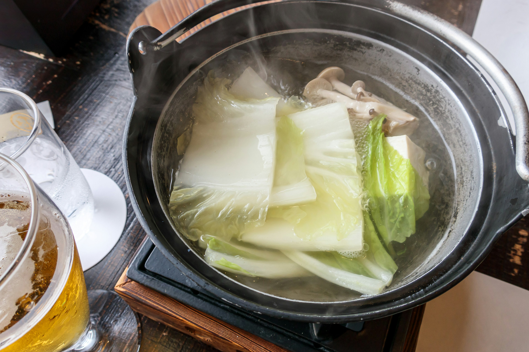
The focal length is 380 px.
What's the depth to the green cabbage leaf @ (x=392, y=187), in centimetres?
The green cabbage leaf @ (x=392, y=187) sits about 20.7 cm away.
How far back from the lens is the white round coaster, in centimetres?
Looks like 25.8 cm.
Where along the depth axis is the shimeji mushroom cluster, counting from the camera, in centimetres?
Depth: 23.8 cm.
Check whether the block of tofu lies at a greater depth than point (x=115, y=154). Return a boolean.
False
